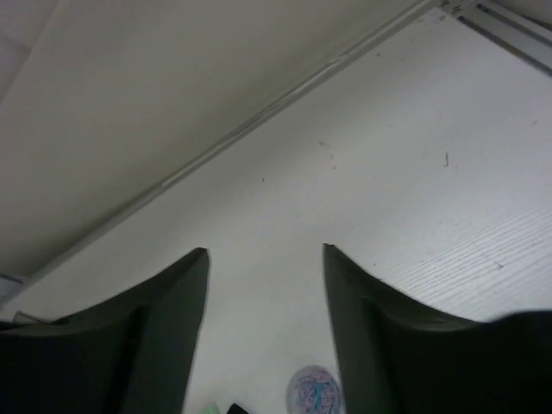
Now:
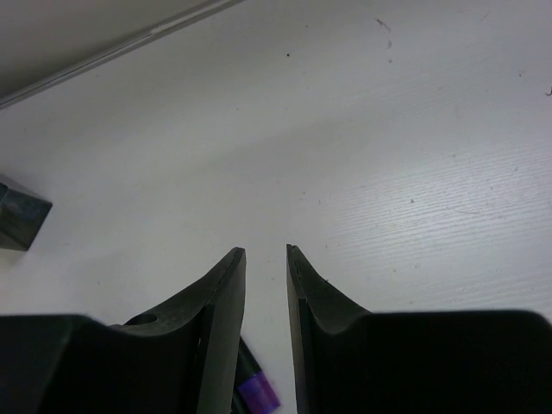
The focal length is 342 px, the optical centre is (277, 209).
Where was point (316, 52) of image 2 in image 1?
[282, 173]
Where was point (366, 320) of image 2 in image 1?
on the gripper
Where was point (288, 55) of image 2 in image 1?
[263, 180]
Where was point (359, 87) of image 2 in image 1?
[317, 191]
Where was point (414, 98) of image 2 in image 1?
[357, 189]
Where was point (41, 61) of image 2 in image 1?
[82, 224]
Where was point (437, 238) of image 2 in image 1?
[399, 288]
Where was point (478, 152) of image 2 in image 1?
[411, 216]
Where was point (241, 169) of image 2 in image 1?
[243, 272]
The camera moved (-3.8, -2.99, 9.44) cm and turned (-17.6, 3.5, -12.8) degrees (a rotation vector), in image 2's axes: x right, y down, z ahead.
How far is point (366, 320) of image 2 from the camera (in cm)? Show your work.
In image 1: it moves with the camera, so can't triangulate
Depth by eye ~ 3.4 cm
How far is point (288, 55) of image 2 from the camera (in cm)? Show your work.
In image 1: (263, 180)
Lens distortion: small
Without the rotation = (263, 180) rotated by (17.6, -3.5, 12.8) degrees = (260, 63)
Shift in x = 260 - 288 = -28 px
Pixels from centre = 260 - 277 = -17 px
Depth = (focal length * move right - pixels from centre * move ahead) / shift = (342 * (-3.8) - (-17) * 9.44) / (-28) = (-1299.6 - (-160.48)) / (-28) = -1139.12 / (-28) = 40.7 cm
